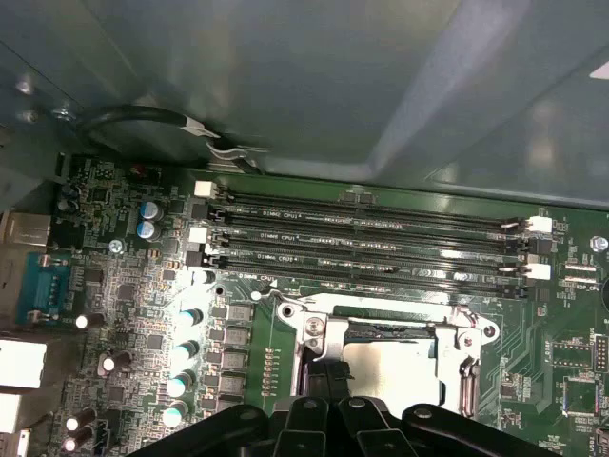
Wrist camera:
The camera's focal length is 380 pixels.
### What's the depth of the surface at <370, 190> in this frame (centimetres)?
17.9 cm

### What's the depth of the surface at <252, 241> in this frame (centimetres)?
17.4 cm

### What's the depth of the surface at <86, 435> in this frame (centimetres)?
15.6 cm

